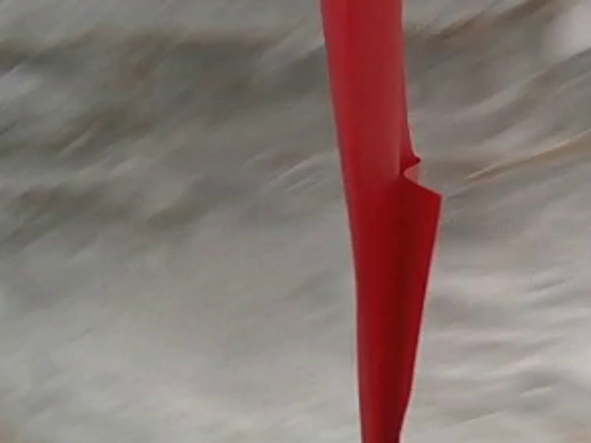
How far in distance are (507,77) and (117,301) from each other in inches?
5.20

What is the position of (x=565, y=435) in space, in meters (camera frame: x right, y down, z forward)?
(0.073, 0.058, 0.206)

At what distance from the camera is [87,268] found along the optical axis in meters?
0.247

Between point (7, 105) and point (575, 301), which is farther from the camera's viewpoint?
point (7, 105)

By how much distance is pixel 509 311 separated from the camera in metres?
0.213

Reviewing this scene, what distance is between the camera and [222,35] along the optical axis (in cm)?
24.1

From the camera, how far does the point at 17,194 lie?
0.255m

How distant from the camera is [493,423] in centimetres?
21.2

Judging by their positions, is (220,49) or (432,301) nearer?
(432,301)

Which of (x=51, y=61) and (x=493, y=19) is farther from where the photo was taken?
(x=51, y=61)

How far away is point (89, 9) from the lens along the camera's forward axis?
0.830ft

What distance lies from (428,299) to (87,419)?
0.359 ft

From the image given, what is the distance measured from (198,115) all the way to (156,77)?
1.8 centimetres

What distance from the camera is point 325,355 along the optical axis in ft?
0.742

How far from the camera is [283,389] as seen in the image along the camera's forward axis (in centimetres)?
22.8

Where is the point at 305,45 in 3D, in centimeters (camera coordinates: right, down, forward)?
(0.3, -5.1, 23.3)

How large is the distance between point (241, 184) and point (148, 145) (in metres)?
0.032
